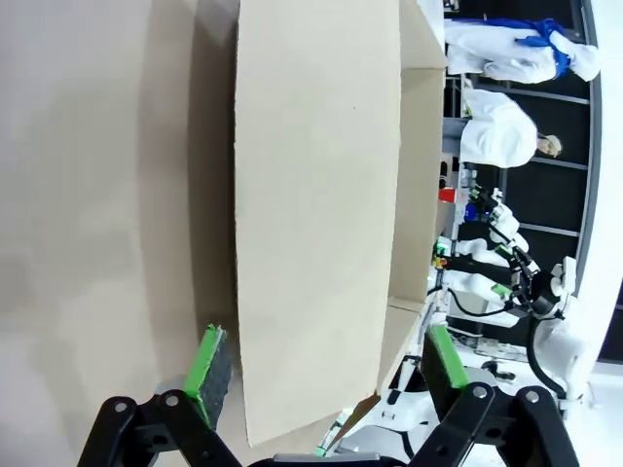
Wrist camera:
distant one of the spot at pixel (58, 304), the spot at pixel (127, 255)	The spot at pixel (127, 255)
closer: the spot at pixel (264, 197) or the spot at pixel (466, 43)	The spot at pixel (264, 197)
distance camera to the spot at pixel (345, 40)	20.5 cm
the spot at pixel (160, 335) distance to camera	19.9 cm
